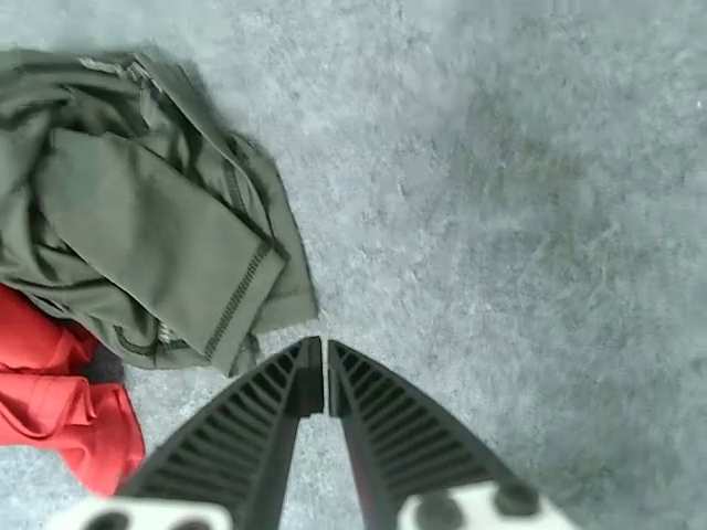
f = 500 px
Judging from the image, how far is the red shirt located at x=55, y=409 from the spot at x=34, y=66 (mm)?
182 mm
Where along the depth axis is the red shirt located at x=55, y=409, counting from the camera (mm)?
254 mm
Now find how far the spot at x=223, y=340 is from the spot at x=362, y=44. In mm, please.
181 mm
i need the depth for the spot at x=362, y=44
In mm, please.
279 mm
